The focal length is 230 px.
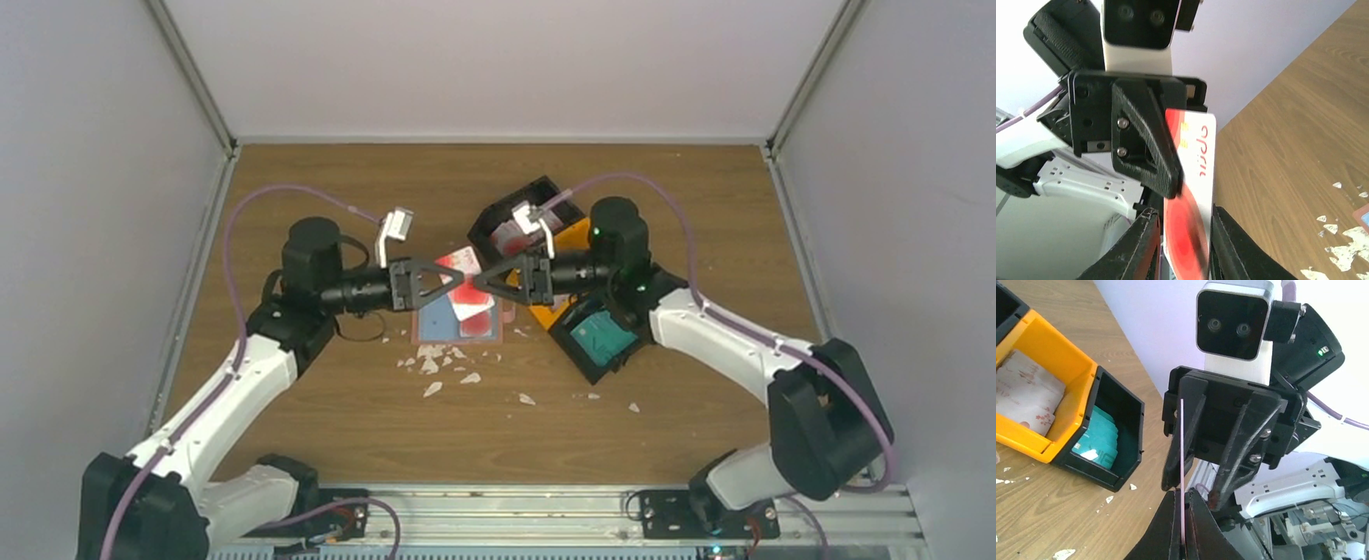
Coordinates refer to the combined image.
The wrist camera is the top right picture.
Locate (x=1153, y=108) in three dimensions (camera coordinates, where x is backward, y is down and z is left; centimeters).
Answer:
(-12.4, -1.8, 1.6)

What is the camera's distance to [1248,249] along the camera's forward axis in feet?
0.20

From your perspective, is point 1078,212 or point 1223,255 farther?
point 1078,212

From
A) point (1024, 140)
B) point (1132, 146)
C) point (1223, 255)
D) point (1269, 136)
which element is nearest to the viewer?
point (1223, 255)

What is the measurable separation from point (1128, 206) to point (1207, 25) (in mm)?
453

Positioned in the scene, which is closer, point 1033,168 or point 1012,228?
point 1033,168

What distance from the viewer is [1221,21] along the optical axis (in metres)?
0.55

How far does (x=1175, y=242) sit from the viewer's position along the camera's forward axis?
10.7 centimetres

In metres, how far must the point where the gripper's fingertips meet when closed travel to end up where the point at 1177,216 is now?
0.01

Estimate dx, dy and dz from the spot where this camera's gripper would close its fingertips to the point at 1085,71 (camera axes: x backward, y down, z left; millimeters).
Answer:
(-49, -77, 63)

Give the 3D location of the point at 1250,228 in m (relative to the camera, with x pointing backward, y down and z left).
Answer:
(-0.393, 0.150, -0.115)

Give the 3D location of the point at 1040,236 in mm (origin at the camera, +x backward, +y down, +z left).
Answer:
(-956, 405, 606)

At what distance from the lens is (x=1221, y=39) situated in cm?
57.1

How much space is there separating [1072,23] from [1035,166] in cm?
32.3

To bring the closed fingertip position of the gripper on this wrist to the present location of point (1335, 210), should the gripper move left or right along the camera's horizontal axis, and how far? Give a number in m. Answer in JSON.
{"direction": "right", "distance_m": 0.202}

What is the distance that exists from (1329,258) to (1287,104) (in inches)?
12.46

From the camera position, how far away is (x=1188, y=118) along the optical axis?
95 mm

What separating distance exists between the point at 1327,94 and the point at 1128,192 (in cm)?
41.3

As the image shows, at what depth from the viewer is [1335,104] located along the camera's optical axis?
0.39 metres

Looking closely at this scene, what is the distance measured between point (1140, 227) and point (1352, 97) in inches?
17.06

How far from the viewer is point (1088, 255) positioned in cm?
105.1

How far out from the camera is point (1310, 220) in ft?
1.04

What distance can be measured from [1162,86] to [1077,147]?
77 mm

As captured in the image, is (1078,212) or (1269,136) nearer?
(1269,136)

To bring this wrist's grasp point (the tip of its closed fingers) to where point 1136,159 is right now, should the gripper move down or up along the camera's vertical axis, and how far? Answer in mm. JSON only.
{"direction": "up", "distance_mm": 21}

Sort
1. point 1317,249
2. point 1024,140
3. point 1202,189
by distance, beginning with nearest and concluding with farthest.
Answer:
point 1202,189 < point 1317,249 < point 1024,140

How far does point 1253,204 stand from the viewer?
0.41 m
